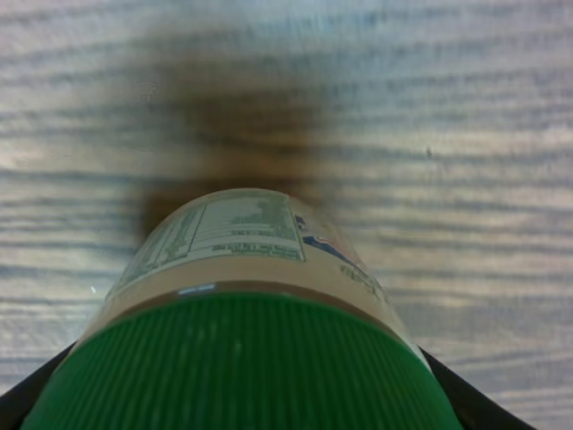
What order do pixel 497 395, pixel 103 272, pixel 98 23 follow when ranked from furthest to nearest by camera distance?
pixel 497 395 → pixel 103 272 → pixel 98 23

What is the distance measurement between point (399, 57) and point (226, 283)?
0.077 m

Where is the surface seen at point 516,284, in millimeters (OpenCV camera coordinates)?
(71, 22, 126)

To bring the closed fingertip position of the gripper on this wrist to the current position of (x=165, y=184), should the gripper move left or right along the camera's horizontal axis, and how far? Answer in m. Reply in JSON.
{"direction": "left", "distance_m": 0.027}

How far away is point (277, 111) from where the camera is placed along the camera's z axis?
0.344 feet

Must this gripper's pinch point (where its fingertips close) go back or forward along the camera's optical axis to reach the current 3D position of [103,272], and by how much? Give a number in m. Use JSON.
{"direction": "forward", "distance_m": 0.021}

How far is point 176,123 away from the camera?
104 millimetres

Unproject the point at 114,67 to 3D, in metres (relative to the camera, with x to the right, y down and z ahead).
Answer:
(-0.046, -0.039, 0.098)

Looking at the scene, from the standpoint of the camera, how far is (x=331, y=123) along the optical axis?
0.107 meters

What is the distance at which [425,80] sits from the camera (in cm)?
10.5

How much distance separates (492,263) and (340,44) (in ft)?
0.262

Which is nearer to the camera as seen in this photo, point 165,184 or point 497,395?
point 165,184

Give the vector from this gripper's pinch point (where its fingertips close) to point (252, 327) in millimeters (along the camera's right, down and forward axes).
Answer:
(3, -18, -39)

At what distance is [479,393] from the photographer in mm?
69

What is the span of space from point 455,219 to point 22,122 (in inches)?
4.98

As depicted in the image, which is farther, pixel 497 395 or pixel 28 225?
pixel 497 395

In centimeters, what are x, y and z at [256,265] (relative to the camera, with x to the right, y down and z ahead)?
(-0.5, 0.9, 6.6)

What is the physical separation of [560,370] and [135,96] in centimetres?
16.2

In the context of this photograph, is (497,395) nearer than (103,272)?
No

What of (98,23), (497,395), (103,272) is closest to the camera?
(98,23)

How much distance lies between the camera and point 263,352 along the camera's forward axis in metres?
0.053

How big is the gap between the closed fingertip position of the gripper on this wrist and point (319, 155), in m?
0.056

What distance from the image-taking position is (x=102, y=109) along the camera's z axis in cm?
10.1

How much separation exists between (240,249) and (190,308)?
0.051 ft

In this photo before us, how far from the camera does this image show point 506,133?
111 mm

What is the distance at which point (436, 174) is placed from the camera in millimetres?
114
